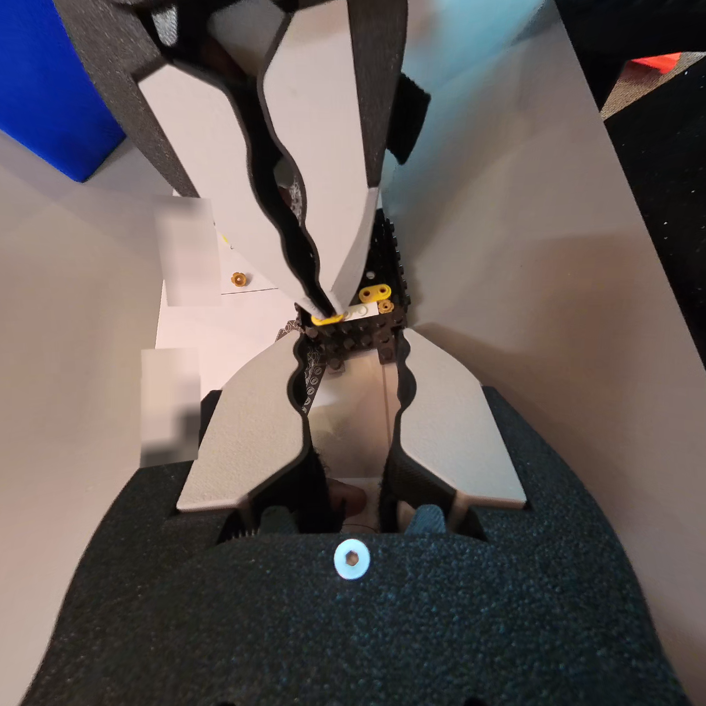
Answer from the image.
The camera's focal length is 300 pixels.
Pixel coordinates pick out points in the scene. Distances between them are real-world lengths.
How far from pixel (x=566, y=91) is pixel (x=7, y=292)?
36.2 cm
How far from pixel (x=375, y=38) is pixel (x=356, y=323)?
9.4 cm
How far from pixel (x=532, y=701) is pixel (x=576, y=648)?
0.9 cm
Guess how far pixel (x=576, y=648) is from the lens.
4.0 cm
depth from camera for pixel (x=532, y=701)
3.6 cm
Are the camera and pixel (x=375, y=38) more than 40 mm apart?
Yes
